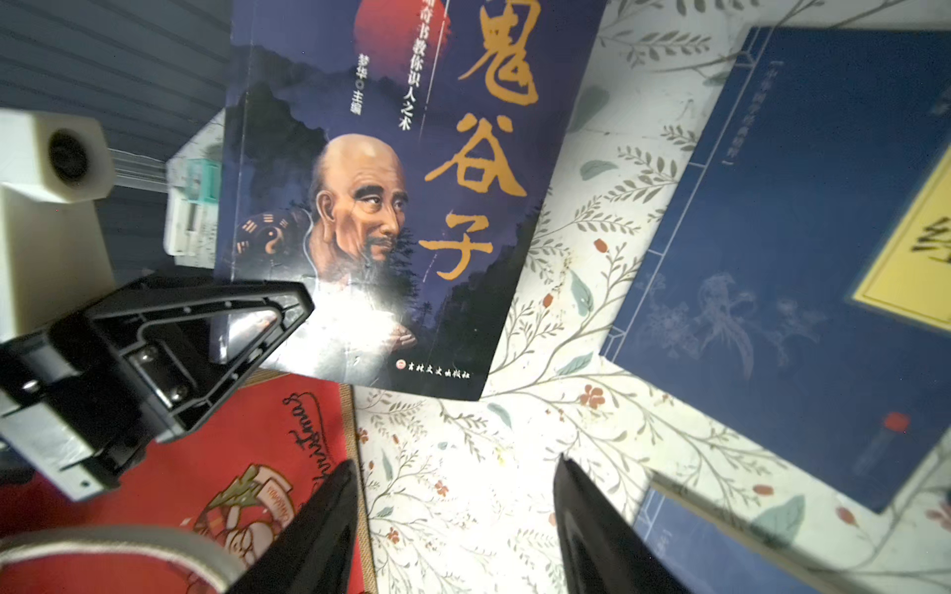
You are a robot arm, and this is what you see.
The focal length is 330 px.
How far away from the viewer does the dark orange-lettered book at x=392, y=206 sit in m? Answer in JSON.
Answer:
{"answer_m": 0.159}
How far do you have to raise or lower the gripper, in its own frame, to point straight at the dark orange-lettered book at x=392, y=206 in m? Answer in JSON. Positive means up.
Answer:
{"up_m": 0.051}
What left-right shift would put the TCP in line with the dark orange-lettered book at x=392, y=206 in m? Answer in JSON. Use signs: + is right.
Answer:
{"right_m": -0.034}
